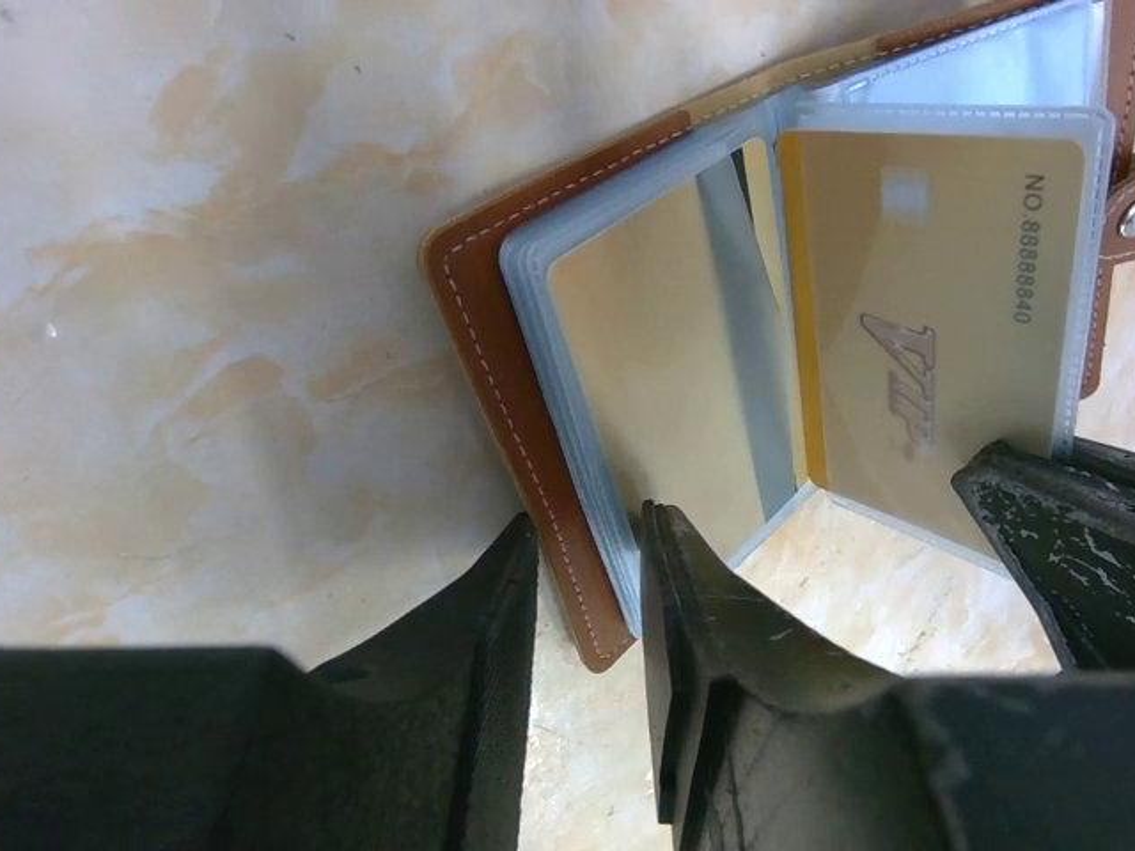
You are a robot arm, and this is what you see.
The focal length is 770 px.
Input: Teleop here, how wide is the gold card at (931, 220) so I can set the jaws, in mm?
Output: Somewhere near 52 mm.
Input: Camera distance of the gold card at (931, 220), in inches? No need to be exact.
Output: Roughly 5 in.
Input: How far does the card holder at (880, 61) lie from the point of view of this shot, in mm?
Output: It's 145 mm away.
